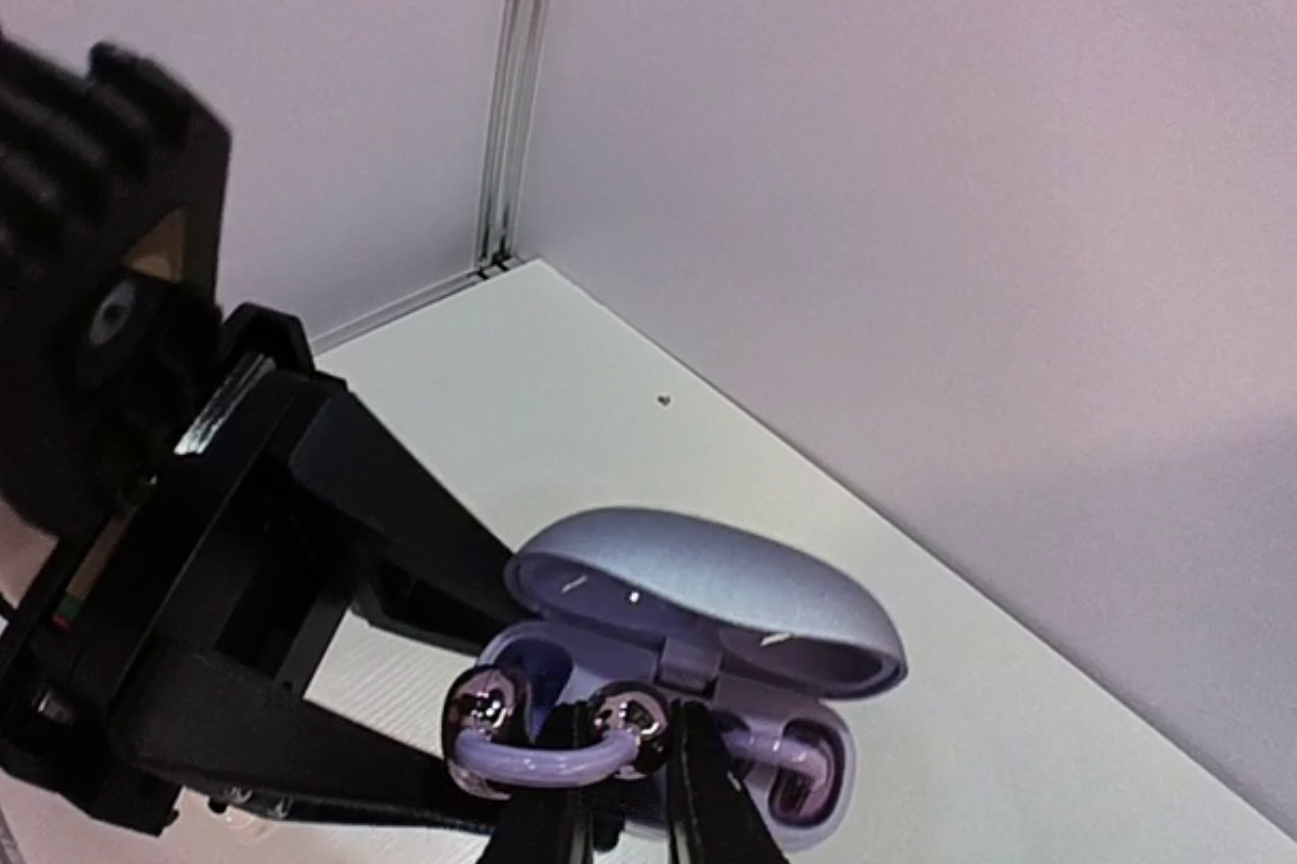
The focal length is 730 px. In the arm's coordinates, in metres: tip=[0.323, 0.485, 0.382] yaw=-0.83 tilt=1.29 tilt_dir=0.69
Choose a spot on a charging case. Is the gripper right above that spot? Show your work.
Charging case: at (692, 606)
Spot straight below the gripper: (626, 733)
Offset right in the picture ≈ 0.007 m
Offset up in the picture ≈ 0.014 m
Picture right, in the arm's axes = (cos(yaw), sin(yaw)) = (cos(-0.83), sin(-0.83)) = (0.675, -0.738)
Picture up, in the arm's axes = (-sin(yaw), cos(yaw)) = (0.738, 0.675)
Move = offset right * picture right + offset up * picture up = 0.007 * (0.675, -0.738) + 0.014 * (0.738, 0.675) = (0.015, 0.004) m
New position = tip + move = (0.323, 0.485) + (0.015, 0.004) = (0.338, 0.489) m
Distance to move = sqrt(0.015^2 + 0.004^2) = 0.016 m
Lined up (within 0.02 m)? 0.016 < 0.02, so yes
